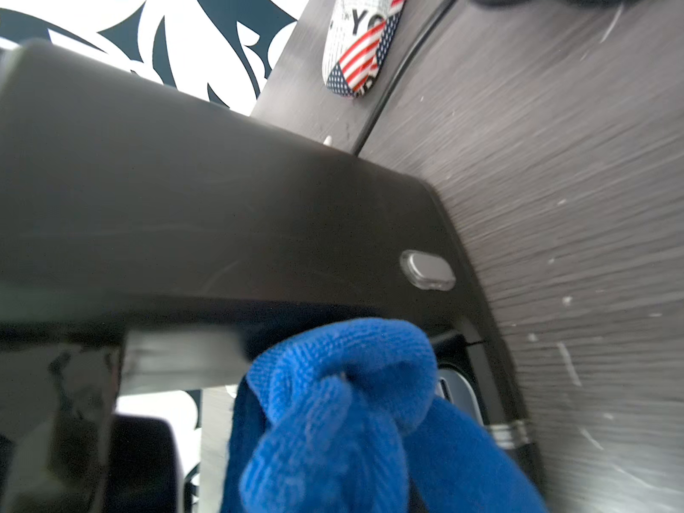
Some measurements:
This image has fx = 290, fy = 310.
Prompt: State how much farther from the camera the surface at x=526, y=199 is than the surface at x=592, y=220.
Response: 2.3 cm

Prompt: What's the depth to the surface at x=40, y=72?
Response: 8.1 cm

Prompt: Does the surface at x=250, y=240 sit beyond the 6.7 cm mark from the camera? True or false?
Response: true

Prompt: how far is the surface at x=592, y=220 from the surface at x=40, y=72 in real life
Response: 19.6 cm

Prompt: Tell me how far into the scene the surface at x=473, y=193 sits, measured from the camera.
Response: 16.6 cm

